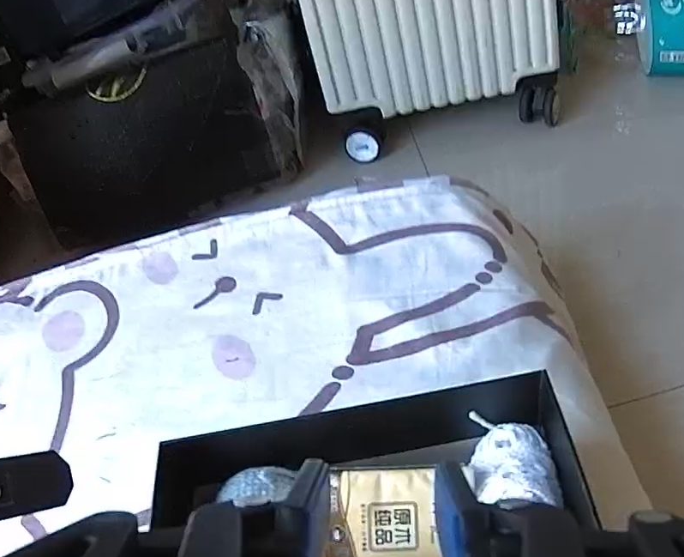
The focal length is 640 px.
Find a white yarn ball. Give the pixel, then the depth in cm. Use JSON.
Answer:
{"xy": [512, 461], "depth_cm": 28.5}

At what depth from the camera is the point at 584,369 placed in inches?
15.37

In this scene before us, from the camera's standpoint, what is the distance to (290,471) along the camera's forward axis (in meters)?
0.311

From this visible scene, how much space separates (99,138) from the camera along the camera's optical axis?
0.798 meters

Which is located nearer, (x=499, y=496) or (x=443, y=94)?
(x=499, y=496)

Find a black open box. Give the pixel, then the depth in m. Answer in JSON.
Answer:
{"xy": [357, 422], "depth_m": 0.308}

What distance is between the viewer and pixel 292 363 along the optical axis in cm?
42.4

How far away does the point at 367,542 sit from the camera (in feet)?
0.898

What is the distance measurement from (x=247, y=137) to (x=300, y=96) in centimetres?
10.7

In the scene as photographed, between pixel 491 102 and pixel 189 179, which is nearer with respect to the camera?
pixel 189 179

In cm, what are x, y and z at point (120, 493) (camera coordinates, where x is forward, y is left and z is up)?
(37.2, 14.2, -13.3)

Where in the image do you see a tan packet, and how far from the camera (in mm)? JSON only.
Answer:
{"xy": [383, 534], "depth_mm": 274}

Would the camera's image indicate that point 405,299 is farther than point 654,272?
No

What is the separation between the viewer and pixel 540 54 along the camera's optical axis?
829 millimetres

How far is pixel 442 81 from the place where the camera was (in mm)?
856

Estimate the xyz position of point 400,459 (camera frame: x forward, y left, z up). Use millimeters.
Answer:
(327, -30, -95)

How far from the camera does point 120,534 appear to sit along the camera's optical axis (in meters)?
0.082

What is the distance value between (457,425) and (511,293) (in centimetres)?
14.5

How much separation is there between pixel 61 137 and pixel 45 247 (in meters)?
0.193

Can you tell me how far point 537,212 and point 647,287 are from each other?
0.179 metres
